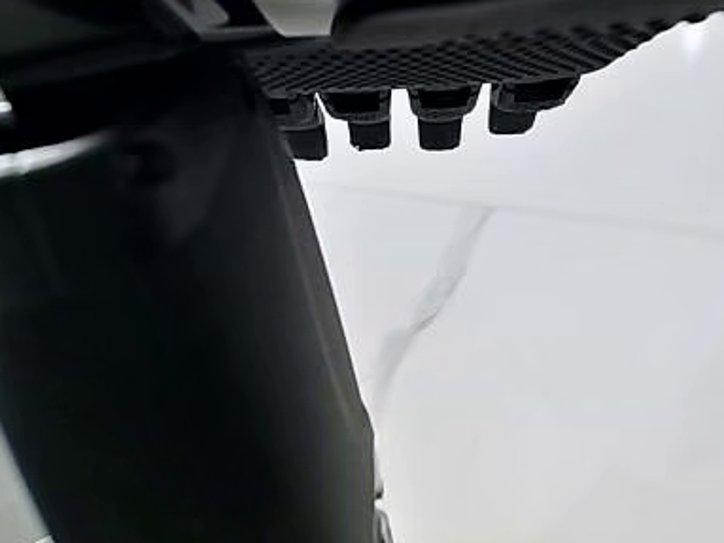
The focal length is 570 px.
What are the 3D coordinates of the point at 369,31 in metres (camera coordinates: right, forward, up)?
(0.001, 0.064, 0.027)

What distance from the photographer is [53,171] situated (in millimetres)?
44

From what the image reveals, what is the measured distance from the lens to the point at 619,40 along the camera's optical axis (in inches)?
2.61

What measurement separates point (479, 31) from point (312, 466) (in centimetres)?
5.0

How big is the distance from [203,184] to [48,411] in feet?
0.075

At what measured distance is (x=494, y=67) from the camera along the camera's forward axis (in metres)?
0.075

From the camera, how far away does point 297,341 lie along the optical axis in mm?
54

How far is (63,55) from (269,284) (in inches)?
1.05

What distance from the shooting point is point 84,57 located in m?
0.050

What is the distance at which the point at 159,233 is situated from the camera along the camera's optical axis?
1.89 inches

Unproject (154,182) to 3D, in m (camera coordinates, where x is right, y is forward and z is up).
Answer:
(-0.017, 0.047, 0.007)

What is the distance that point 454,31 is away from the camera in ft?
0.207

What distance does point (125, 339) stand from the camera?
5.0cm

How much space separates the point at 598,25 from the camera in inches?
2.45

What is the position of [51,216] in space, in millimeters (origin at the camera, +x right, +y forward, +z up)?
(-24, 45, 4)

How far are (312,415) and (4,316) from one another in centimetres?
2.7

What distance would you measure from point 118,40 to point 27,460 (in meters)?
0.037
